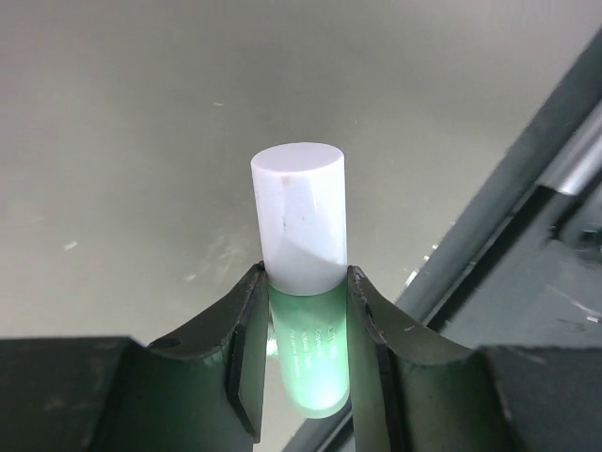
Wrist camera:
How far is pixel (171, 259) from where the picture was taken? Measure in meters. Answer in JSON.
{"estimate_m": 0.22}
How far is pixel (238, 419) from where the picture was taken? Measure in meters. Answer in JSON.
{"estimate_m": 0.08}
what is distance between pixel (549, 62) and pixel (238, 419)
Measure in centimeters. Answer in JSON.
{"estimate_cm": 21}
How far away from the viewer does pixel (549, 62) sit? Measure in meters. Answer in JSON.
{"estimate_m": 0.18}
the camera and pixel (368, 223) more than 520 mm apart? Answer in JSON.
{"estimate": false}
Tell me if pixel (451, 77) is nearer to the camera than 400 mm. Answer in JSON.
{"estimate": true}
